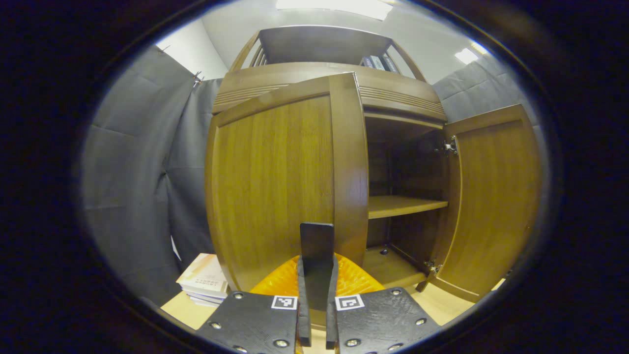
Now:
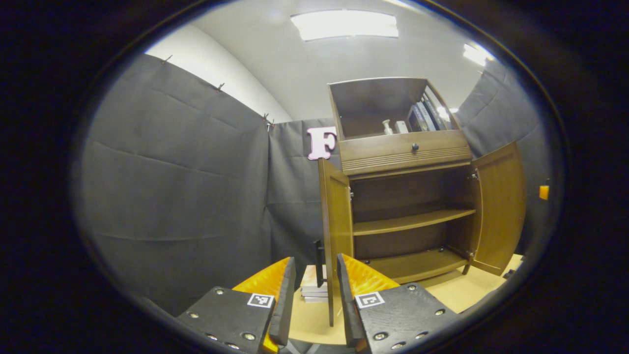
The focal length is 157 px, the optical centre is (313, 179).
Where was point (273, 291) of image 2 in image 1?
on the gripper
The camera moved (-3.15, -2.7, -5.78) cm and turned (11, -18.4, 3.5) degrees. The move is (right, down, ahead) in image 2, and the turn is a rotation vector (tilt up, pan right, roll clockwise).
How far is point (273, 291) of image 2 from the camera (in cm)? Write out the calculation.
Same point in image 1: it moves with the camera, so can't triangulate
Estimated depth ≈ 7.2 cm
